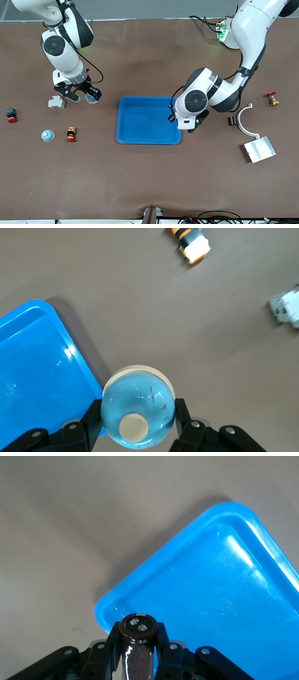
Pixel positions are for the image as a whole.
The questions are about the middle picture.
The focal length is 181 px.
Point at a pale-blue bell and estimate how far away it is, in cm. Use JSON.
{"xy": [137, 410], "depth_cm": 12.2}
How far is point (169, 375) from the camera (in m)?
0.33
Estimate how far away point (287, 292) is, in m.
0.28
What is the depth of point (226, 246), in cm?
29.9
